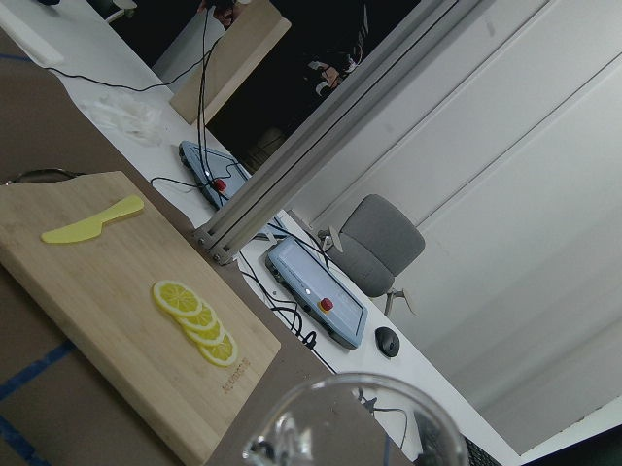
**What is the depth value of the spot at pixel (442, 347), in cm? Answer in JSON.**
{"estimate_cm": 267.9}

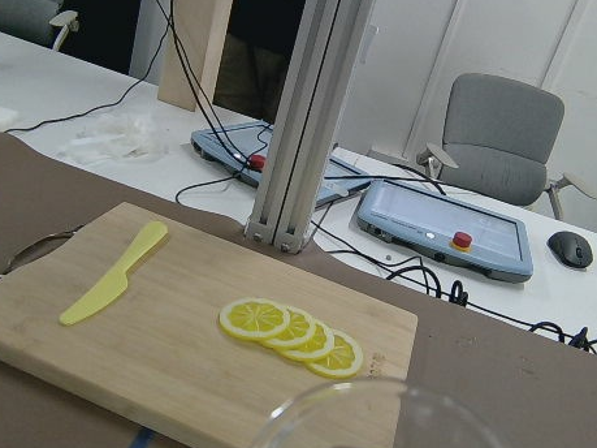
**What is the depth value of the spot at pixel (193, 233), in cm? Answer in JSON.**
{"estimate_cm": 62.0}

